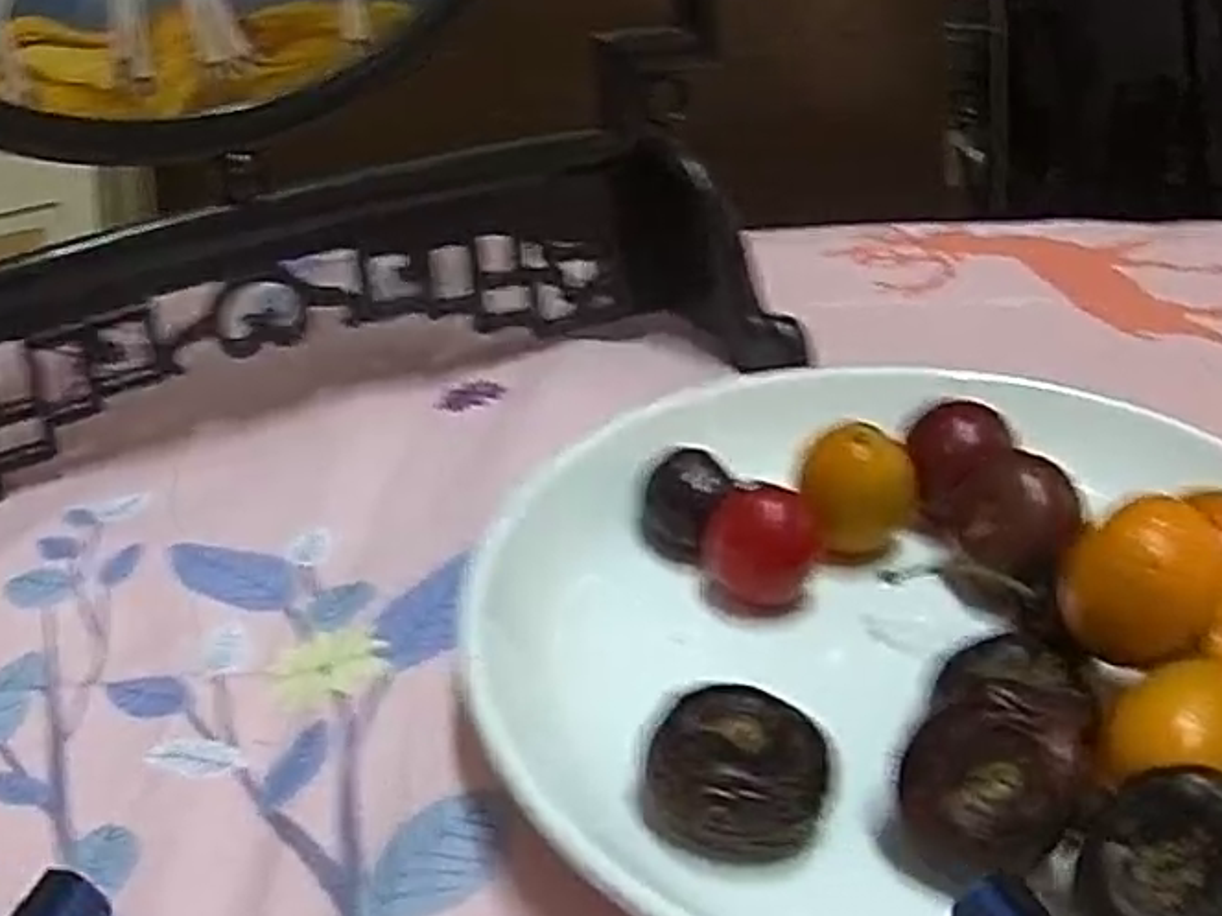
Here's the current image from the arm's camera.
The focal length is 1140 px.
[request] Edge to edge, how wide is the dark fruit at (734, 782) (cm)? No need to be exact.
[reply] 4 cm
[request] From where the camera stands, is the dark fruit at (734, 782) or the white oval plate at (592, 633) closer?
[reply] The dark fruit
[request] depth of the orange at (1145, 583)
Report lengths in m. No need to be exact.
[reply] 0.22 m
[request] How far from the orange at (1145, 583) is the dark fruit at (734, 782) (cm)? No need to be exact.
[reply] 10 cm
